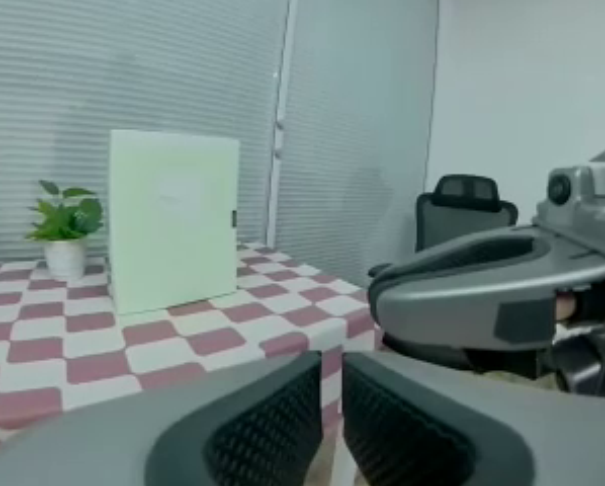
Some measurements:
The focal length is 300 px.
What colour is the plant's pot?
The plant's pot is white.
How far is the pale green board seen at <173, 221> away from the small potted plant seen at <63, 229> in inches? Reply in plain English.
Just about 11.3 inches.
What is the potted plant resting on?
the checked tablecloth
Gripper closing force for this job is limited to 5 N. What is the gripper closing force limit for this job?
5 N
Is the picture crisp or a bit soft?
a bit soft
